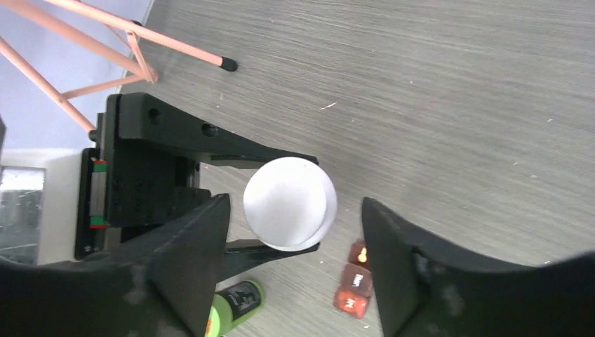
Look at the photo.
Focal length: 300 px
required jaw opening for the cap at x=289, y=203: 4 centimetres
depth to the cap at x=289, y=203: 14 centimetres
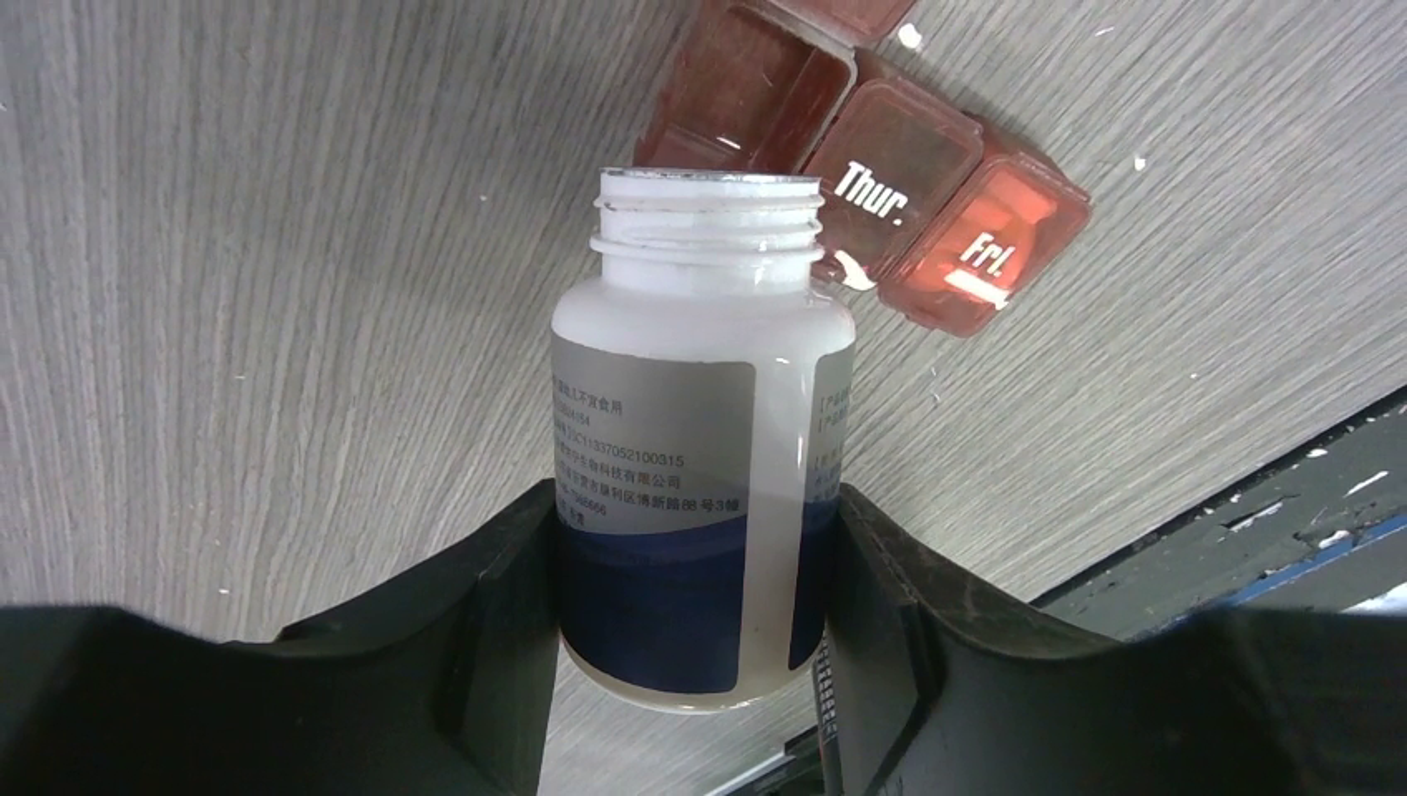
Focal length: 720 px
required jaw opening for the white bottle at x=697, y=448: 5 centimetres
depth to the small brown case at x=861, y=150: 13 centimetres
